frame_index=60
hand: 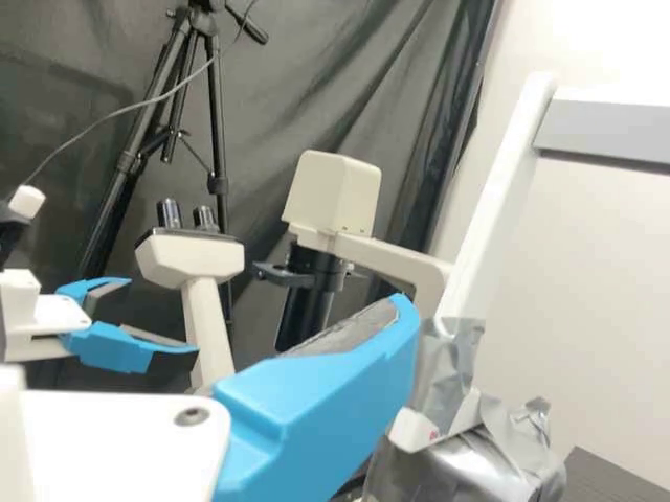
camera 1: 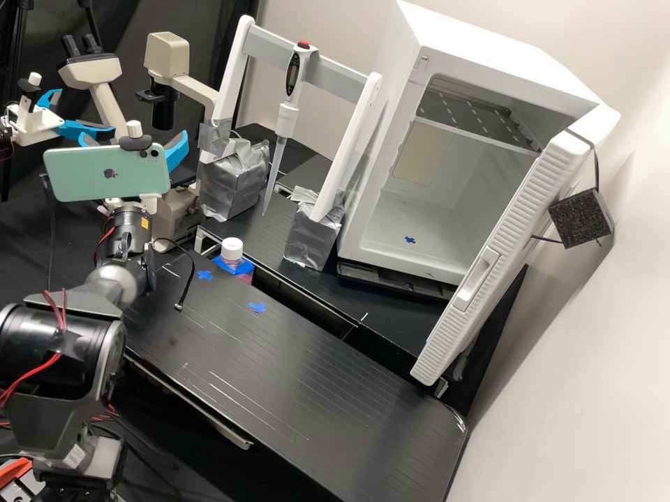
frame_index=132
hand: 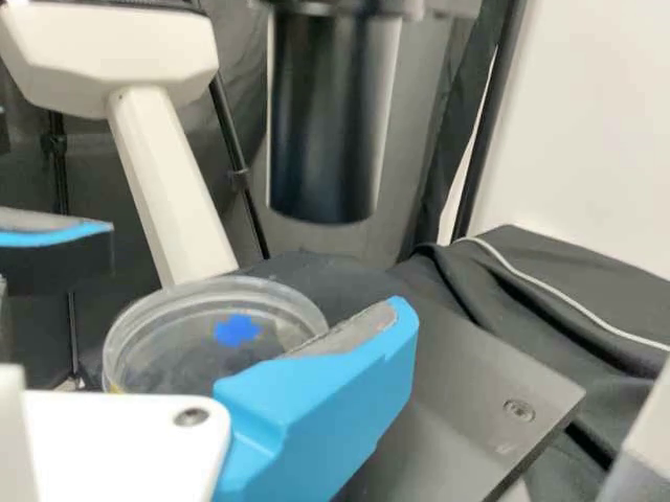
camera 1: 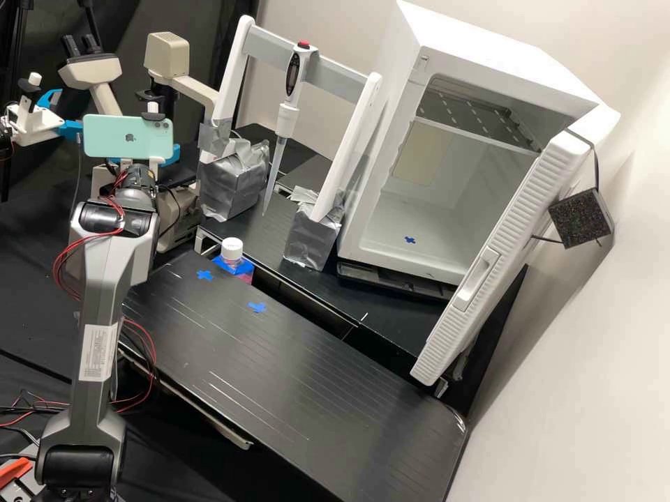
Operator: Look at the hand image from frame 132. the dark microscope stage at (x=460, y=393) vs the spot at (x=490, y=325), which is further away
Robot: the spot at (x=490, y=325)
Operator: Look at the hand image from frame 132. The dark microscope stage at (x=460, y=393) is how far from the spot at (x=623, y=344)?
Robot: around 42.3 cm
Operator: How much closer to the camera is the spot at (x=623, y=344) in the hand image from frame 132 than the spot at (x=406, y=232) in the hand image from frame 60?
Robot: 68.8 cm
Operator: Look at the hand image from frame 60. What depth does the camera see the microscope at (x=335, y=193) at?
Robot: around 39.4 cm
